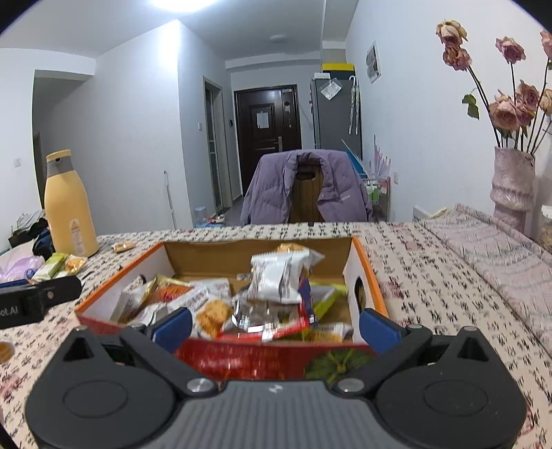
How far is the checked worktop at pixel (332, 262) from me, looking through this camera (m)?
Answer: This photo doesn't show any checked worktop.
Where along the depth axis is pixel (396, 53), counting from the camera (m)?
Answer: 1.20 meters
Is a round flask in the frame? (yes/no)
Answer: No
Locate the box and estimate the distance from the camera (m).
Answer: (366, 266), 0.29 meters
